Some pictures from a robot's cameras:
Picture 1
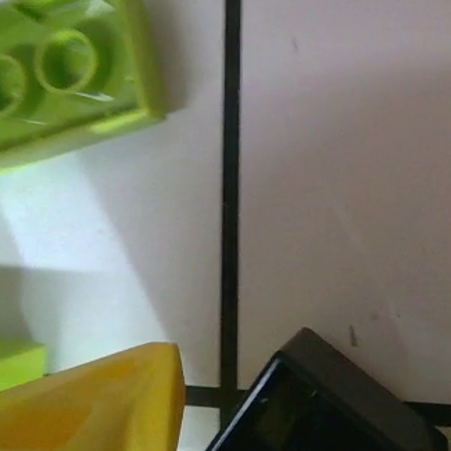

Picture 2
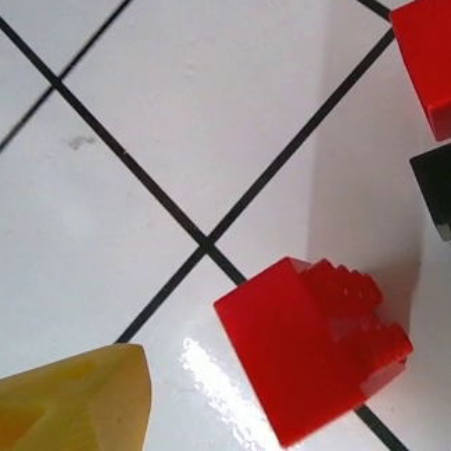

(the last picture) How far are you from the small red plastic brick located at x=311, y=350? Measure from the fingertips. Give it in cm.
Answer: 1.3
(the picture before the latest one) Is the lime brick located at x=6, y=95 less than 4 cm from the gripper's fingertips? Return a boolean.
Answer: False
